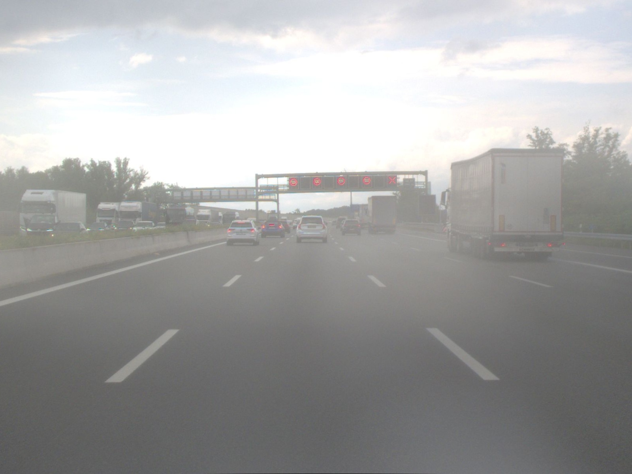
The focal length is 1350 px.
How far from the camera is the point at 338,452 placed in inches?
347

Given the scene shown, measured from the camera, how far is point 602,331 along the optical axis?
58.9ft

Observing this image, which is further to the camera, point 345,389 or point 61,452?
point 345,389

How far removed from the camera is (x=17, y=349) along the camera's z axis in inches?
611

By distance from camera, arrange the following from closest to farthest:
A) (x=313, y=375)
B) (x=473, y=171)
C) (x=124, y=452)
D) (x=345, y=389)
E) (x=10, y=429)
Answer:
(x=124, y=452) < (x=10, y=429) < (x=345, y=389) < (x=313, y=375) < (x=473, y=171)

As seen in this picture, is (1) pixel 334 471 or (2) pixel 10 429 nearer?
(1) pixel 334 471

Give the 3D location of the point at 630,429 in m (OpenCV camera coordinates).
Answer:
(2.26, 1.38, 9.72)

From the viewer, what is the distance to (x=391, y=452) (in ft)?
28.8

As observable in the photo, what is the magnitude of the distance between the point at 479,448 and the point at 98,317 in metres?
12.1

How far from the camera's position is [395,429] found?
971cm

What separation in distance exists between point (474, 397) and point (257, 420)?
2.06m

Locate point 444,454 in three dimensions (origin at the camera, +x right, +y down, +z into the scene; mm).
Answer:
(830, 1394, 8763)

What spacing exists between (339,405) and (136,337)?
6.74 meters

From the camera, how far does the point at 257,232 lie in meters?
74.8

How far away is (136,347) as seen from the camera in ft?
52.1

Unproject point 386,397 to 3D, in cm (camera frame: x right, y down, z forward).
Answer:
(60, 136, 1155)

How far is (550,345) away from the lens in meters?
16.0

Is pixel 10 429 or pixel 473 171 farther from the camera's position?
pixel 473 171

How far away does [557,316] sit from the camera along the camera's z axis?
20640 millimetres

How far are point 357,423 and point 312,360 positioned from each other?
14.1 ft

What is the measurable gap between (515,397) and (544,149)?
3611cm

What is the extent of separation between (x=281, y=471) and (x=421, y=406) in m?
3.03

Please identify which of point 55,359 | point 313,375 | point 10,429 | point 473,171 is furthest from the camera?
point 473,171
